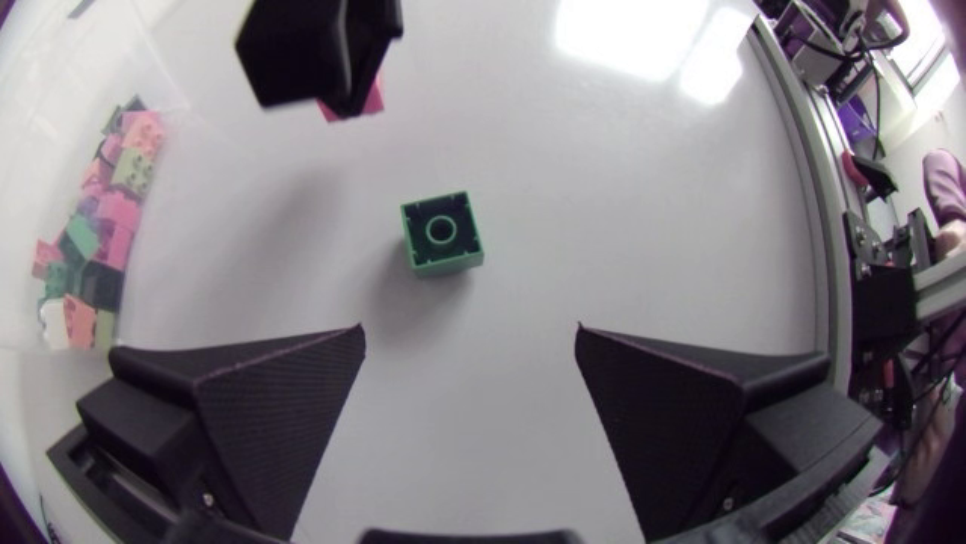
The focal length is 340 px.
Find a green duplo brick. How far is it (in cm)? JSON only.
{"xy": [444, 247], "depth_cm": 15.0}
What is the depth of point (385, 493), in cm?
13.1
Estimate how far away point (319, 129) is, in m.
0.195
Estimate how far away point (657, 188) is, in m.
0.181
